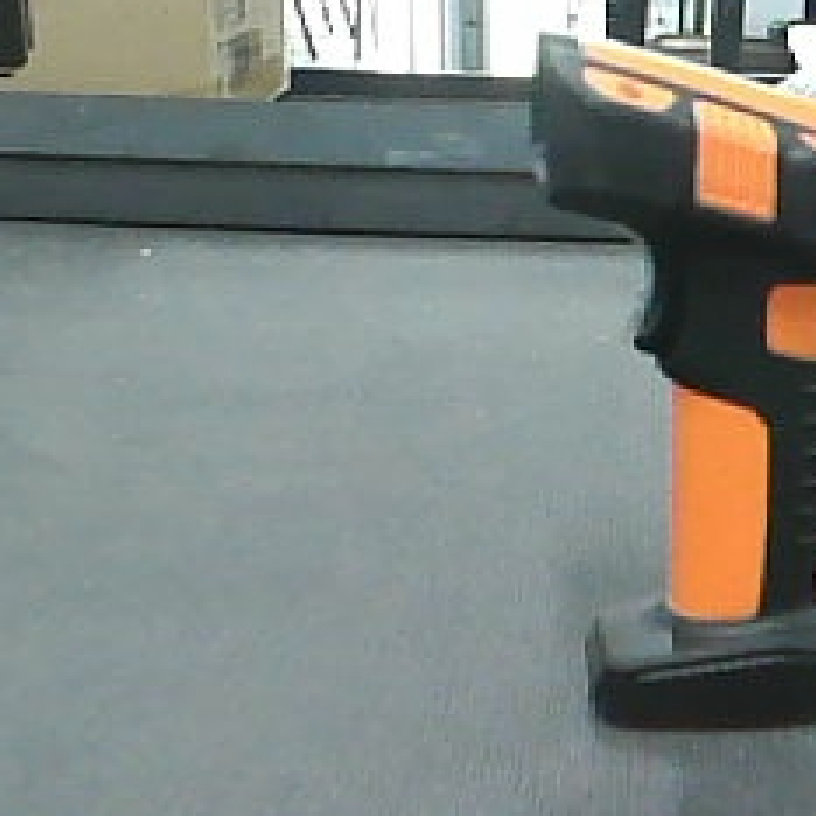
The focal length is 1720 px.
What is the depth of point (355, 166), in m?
1.044
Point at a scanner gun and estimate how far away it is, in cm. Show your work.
Position in the image: (730, 379)
Edges: (716, 68), (716, 723)
Size in the image = 723 - 68 = 655 px
Real size ≈ 17.8 cm
Distance = focal length · real size / size in the image = 1720 · 17.8 / 655 = 46.7 cm
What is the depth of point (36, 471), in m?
0.674
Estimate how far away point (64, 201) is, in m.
1.065
